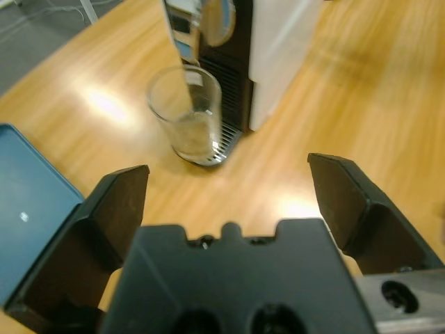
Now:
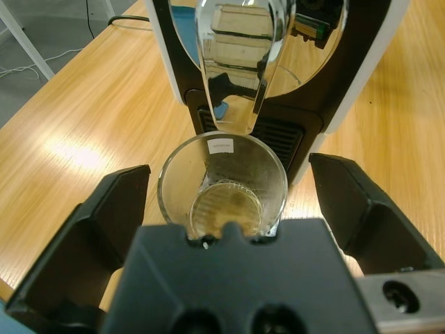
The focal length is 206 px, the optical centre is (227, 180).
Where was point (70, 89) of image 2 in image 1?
[110, 31]
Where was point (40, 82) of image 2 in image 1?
[84, 24]
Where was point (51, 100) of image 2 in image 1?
[95, 37]
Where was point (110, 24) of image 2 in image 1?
out of view
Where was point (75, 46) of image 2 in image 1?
out of view
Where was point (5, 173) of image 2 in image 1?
[55, 83]
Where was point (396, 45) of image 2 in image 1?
[388, 43]
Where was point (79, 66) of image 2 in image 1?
[120, 14]
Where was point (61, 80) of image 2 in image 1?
[103, 24]
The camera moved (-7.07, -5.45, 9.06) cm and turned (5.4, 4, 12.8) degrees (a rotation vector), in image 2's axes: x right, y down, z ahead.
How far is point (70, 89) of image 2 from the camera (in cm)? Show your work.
Match in image 1: (110, 31)
Lens distortion: small
Without the rotation = (110, 31) rotated by (-5.4, -4, -12.8) degrees = (69, 83)
Shift in y = 83 − 89 = -6 px, too small to triangulate
Estimated depth ≈ 32.3 cm
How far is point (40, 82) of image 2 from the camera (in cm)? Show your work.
Match in image 1: (84, 24)
Lens distortion: small
Without the rotation = (84, 24) rotated by (-5.4, -4, -12.8) degrees = (41, 81)
Shift in x = 41 − 40 = 1 px, too small to triangulate
Estimated depth ≈ 153.5 cm
